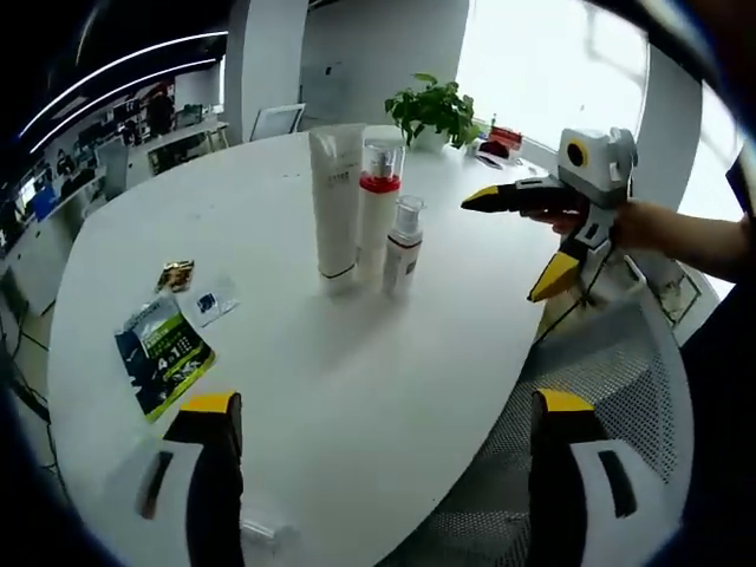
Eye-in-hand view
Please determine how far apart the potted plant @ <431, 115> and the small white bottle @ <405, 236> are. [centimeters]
Approximately 79.8 centimeters.
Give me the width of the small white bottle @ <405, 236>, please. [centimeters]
About 3.2 centimeters across.
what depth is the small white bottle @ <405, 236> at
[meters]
0.236 meters from the camera.
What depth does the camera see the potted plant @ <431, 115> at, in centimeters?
Depth: 76.4 centimeters.
